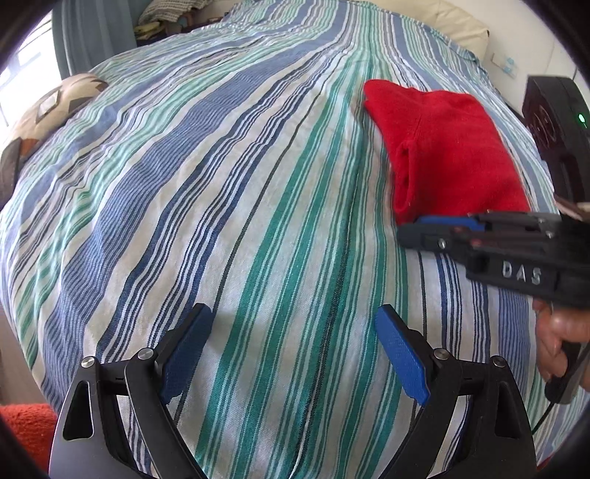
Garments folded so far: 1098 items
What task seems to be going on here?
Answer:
Folding laundry on a bed
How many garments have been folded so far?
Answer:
So far, 1098 items have been folded.
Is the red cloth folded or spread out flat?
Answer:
The red cloth is folded.
Which is nearer to us in this shot, the surface at [473, 214] or the surface at [238, 342]?
Answer:
The surface at [238, 342].
Give me the depth of the striped bedspread near [221, 184]. Measure in millimetres.
Answer:
151 millimetres.
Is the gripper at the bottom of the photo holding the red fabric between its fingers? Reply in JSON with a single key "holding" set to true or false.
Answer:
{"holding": false}
